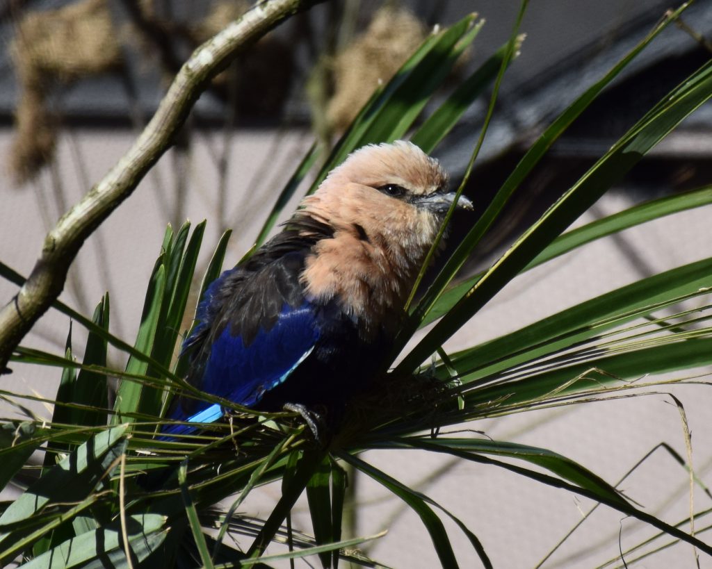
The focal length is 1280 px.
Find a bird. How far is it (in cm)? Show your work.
Pixel: (318, 292)
Opposite edges: (170, 438), (435, 160)
Size in pixels = sqrt((435 - 170)^2 + (438 - 160)^2) = 384 px
Actual size: about 22.0 cm
Depth = focal length * actual size / size in pixels = 1280 * 22.0 / 384 = 73.3 cm
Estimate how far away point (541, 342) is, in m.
0.609
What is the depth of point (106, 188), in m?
0.524
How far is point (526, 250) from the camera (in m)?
0.571
